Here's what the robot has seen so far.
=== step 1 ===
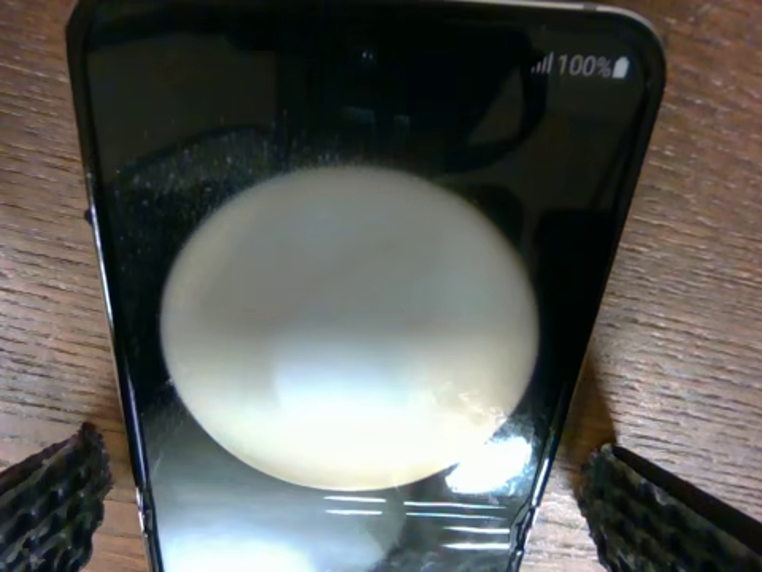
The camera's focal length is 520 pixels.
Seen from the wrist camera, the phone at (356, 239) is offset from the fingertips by 0.1 cm right.
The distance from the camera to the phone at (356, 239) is 7.0 cm.
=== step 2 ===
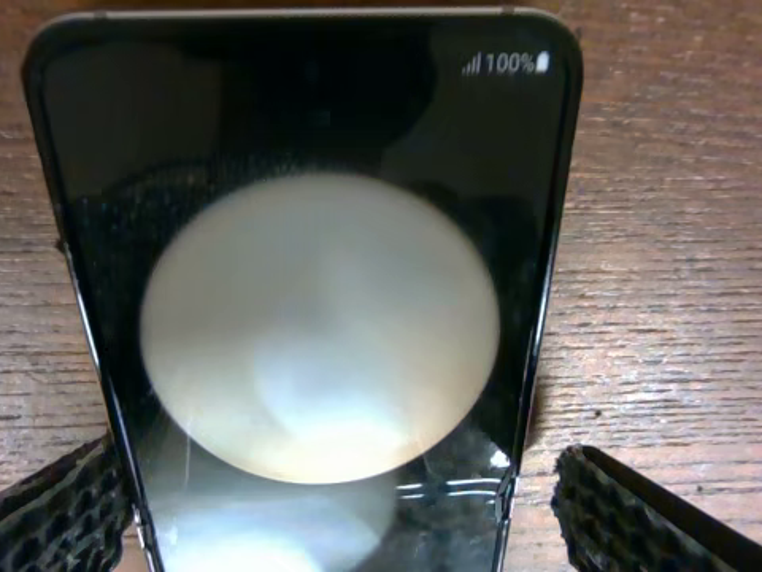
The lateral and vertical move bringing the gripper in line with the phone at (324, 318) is 0.4 cm left and 3.4 cm up.
